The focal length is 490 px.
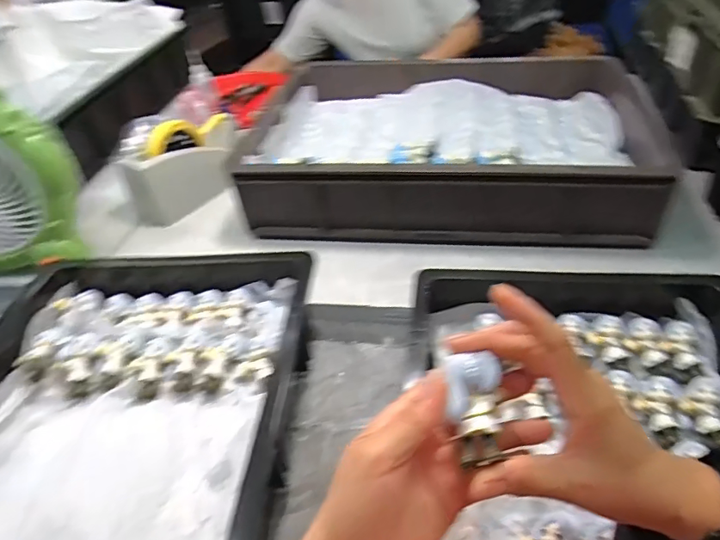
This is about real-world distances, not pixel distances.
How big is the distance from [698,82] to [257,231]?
0.608 meters

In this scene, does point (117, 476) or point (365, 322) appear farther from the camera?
point (365, 322)

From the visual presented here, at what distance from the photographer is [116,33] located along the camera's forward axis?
3.327 feet

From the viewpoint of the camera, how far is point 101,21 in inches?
39.52

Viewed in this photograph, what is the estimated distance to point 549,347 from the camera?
255 mm

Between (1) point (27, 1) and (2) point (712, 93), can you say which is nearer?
(2) point (712, 93)

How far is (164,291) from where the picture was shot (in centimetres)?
54.4

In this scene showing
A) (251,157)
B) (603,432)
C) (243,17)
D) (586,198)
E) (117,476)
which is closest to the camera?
(603,432)

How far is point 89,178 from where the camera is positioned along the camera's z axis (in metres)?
0.839

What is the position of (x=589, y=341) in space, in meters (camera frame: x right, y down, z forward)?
(0.218, 0.068, 0.449)

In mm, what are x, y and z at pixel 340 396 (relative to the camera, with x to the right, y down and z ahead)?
(-19, 127, 494)

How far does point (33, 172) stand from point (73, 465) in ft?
1.145

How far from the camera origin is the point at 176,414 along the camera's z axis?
1.481ft

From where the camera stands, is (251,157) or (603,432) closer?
(603,432)

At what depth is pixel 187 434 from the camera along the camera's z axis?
43.4cm

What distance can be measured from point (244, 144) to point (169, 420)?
0.387m

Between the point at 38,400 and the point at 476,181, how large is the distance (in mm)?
519

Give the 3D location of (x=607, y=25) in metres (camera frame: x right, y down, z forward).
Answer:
(0.884, -0.873, 1.682)

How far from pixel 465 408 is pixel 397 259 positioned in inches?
16.46

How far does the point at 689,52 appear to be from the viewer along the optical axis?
2.055 feet

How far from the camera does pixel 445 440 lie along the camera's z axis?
27.8cm

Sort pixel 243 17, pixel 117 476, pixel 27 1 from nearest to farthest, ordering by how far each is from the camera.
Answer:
1. pixel 117 476
2. pixel 27 1
3. pixel 243 17

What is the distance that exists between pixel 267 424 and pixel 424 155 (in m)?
0.432
